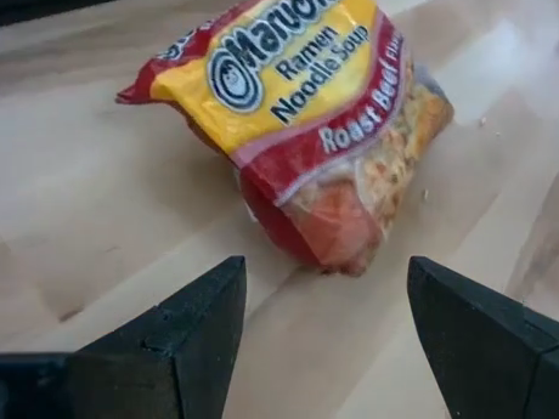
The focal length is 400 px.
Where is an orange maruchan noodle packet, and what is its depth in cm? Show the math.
Pixel: (295, 84)
Opposite edges: (214, 19), (402, 192)
Size in the image = √((402 - 214)² + (192 - 19)²) = 255 px
Actual size ≈ 9.7 cm
Distance from the camera = focal length · actual size / size in the image = 400 · 9.7 / 255 = 15.2 cm
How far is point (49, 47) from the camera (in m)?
0.141
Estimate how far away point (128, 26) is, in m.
0.159
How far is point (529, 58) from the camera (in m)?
0.330
